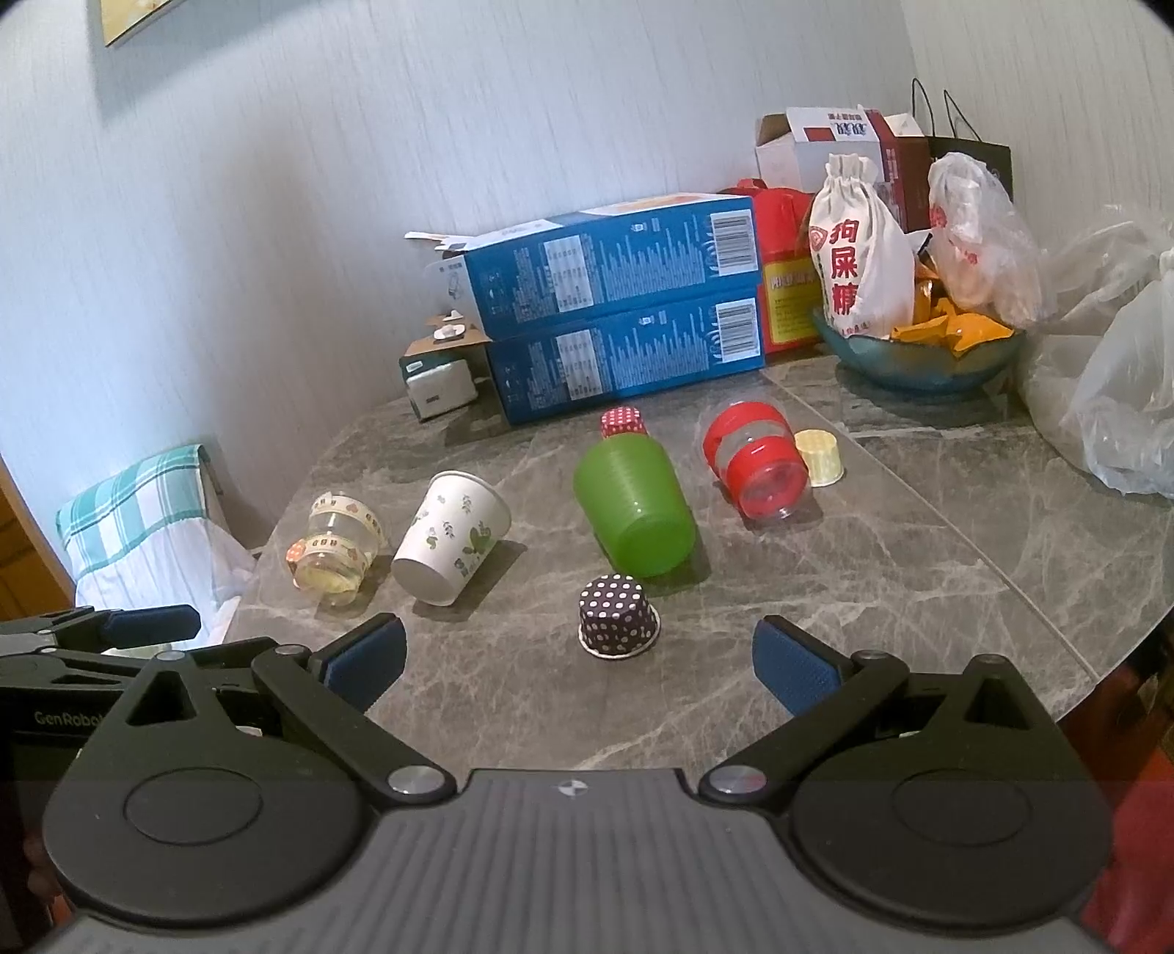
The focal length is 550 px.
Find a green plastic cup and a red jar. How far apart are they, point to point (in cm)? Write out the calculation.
Green plastic cup: at (629, 494), depth ≈ 33.8 cm
Red jar: at (748, 445), depth ≈ 35.7 cm
Difference across the image ≈ 8.9 cm
Depth difference = 35.7 − 33.8 = 1.9 cm
Straight-line distance = √(difference across the image² + depth difference²) = √(8.9² + 1.9²) = 9.1 cm
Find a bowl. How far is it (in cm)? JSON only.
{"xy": [899, 365], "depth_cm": 42.2}
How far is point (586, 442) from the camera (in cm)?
53.1
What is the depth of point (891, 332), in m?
0.398
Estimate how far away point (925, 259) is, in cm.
48.8
